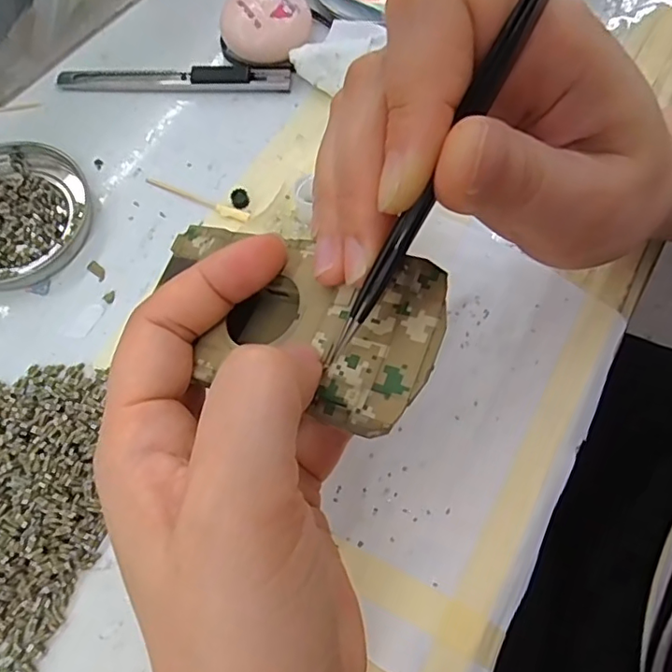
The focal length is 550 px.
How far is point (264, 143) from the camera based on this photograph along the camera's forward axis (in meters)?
0.296

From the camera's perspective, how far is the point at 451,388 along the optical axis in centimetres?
24.2

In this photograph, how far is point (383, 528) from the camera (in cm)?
21.8

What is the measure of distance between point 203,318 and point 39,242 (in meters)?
0.158

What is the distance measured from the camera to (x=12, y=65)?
0.301m

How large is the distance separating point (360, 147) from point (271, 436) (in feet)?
0.231

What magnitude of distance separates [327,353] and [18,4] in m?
0.273

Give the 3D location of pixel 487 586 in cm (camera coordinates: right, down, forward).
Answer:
(5.8, 9.7, 21.1)

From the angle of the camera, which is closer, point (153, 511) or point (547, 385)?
point (153, 511)

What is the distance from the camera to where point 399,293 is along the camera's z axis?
0.148 metres

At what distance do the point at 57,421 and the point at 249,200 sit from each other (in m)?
0.138

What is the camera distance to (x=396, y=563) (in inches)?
8.34

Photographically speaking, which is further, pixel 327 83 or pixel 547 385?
pixel 327 83

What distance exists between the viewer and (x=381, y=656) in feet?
0.647

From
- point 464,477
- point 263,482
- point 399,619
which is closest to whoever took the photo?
point 263,482

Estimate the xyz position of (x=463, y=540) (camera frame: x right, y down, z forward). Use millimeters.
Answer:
(50, 82, 217)

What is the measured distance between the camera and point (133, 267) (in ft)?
0.870

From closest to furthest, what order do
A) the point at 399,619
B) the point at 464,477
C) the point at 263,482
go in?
the point at 263,482 < the point at 399,619 < the point at 464,477

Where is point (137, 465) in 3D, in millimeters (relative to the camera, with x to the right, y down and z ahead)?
(-48, 32, 132)

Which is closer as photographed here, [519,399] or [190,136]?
[519,399]

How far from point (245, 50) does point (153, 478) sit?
0.256 m

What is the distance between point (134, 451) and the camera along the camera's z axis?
0.135 m

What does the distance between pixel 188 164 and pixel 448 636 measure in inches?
9.77
